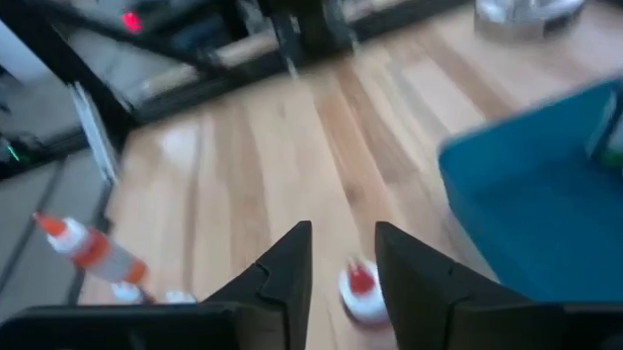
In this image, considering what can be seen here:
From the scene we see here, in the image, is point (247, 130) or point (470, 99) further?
point (247, 130)

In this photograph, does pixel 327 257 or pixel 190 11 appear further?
pixel 190 11

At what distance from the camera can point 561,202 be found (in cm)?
27.7

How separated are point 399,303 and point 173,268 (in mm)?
330

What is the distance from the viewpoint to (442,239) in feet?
0.949

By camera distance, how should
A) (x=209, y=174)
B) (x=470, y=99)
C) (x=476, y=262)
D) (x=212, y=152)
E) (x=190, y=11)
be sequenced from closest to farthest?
(x=476, y=262), (x=470, y=99), (x=209, y=174), (x=212, y=152), (x=190, y=11)

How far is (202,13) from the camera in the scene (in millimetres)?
805

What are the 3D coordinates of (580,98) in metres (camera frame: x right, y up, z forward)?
(0.219, 0.062, 0.265)

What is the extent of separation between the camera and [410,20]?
1.728 feet

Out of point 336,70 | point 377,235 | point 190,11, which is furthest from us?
point 190,11

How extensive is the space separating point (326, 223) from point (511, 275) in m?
0.168

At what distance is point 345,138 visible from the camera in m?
0.408

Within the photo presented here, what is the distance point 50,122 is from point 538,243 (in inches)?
140.41

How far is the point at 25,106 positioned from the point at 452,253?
425.9cm

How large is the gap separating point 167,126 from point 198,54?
132 mm

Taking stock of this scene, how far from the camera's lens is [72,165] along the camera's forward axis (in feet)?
1.858

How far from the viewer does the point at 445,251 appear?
0.282 meters

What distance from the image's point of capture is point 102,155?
499 millimetres

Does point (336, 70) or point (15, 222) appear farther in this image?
point (15, 222)

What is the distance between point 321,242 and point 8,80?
15.697 feet

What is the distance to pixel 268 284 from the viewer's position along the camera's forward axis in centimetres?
6.4

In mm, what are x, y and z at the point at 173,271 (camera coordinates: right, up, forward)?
(-149, -105, 352)

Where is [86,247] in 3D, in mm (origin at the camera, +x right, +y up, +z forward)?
(-209, -67, 303)
